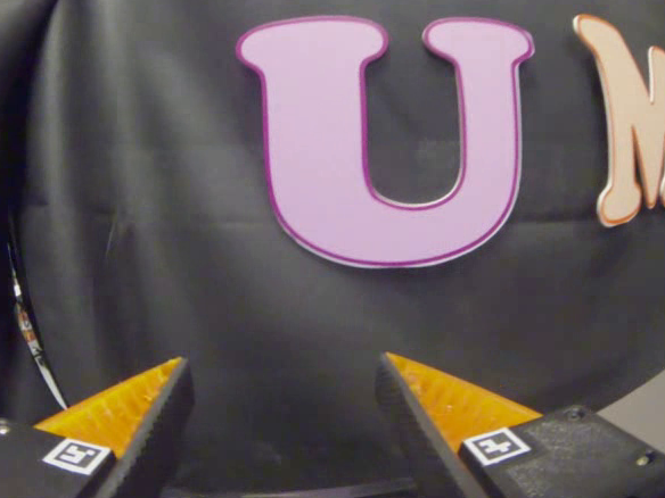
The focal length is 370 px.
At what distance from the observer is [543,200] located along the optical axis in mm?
366

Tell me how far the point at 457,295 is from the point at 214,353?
0.278 metres

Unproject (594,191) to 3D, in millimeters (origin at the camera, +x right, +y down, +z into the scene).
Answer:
(318, -67, 362)

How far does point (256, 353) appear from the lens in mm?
398

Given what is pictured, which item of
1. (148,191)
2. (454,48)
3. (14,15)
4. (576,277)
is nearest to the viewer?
(14,15)

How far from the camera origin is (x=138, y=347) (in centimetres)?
34.8

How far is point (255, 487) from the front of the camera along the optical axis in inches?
16.80

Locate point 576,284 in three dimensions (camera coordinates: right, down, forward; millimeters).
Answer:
(309, 61, 396)

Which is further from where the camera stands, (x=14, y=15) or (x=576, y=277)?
(x=576, y=277)

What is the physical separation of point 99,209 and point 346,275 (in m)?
0.262

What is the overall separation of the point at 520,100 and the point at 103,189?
451 mm

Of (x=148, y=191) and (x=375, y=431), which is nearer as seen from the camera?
(x=148, y=191)

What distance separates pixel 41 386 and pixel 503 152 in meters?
0.567

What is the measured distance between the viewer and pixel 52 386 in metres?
0.290

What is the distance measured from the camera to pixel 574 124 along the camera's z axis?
34.1cm

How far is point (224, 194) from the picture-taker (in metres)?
0.366

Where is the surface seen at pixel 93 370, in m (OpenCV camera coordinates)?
(-0.223, 0.143, 0.289)

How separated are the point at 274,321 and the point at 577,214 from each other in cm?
37.5

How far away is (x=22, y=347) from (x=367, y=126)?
1.466 feet

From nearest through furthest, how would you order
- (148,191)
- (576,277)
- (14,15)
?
1. (14,15)
2. (148,191)
3. (576,277)

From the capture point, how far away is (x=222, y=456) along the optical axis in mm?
410

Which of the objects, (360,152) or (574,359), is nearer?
(360,152)

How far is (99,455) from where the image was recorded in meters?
0.063
